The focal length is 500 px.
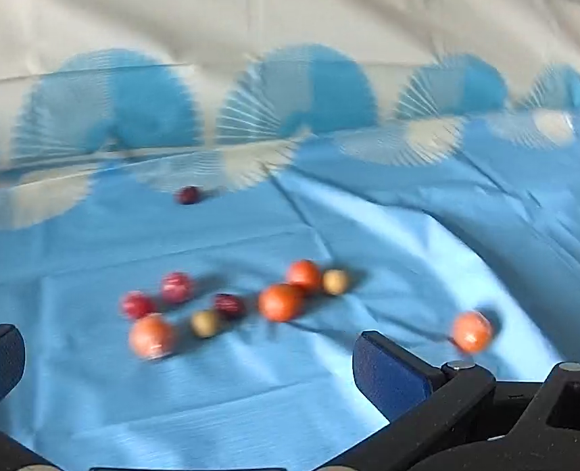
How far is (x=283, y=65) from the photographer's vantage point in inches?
28.38

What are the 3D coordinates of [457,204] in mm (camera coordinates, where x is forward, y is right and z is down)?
(645, 223, -39)

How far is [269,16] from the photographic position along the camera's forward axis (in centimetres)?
68.8

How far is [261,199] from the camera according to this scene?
2.126 feet

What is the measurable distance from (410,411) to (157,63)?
66.7 cm

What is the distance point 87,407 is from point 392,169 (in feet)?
1.705

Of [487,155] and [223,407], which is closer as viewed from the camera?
[223,407]

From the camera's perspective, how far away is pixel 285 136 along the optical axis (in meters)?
0.760

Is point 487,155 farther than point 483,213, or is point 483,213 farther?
point 487,155

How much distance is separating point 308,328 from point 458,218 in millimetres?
270

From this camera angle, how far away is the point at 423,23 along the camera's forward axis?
773 millimetres

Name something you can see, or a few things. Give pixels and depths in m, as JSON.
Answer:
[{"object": "blue patterned cloth", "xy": [533, 234], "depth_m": 0.603}]

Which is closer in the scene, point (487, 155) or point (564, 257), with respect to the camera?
point (564, 257)

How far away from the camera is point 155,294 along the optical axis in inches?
19.42

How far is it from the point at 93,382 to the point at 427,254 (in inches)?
14.51

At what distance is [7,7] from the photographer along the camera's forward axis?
0.554 meters

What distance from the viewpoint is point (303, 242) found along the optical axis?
57.4 cm

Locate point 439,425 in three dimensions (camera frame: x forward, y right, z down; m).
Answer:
(0.076, 0.025, 0.030)
